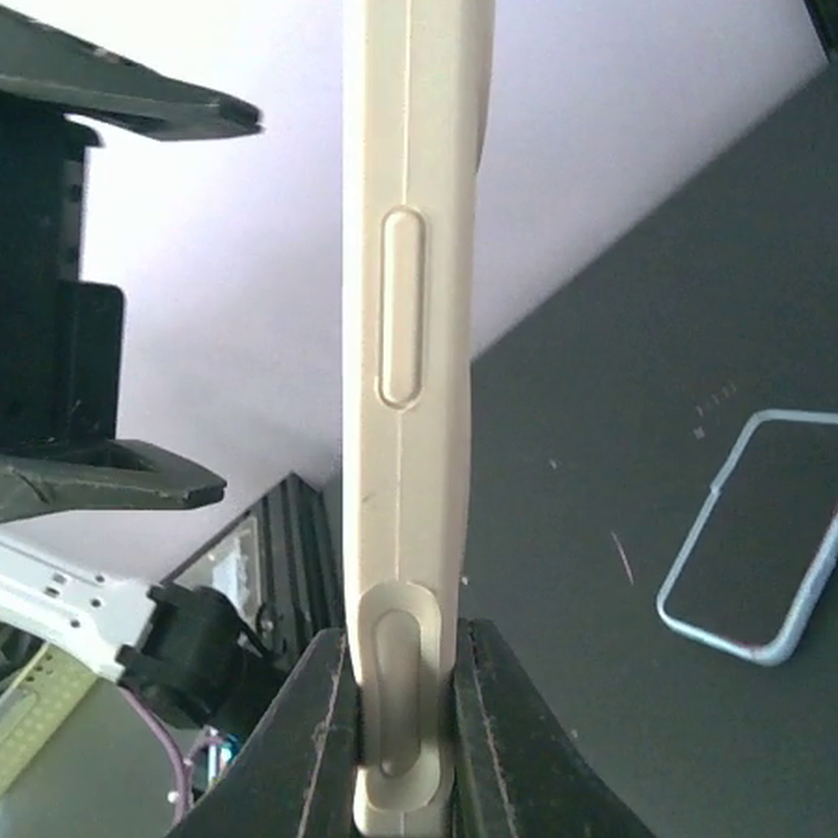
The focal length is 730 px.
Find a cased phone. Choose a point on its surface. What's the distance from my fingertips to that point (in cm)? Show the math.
Where the fingertips would meet: pixel (404, 662), depth ~ 9.6 cm
Cased phone: pixel (753, 565), depth ~ 39.9 cm
Ahead = object depth - fingertip depth = 39.9 - 9.6 = 30.3 cm
Right of the fingertips ~ 20.1 cm
Down from the fingertips ~ 5.3 cm
Straight-line distance = sqrt(ahead**2 + right**2 + down**2) = sqrt(30.3**2 + 20.1**2 + 5.3**2) = 36.7 cm
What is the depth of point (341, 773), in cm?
6.2
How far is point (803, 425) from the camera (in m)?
0.433
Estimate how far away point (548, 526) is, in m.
0.537
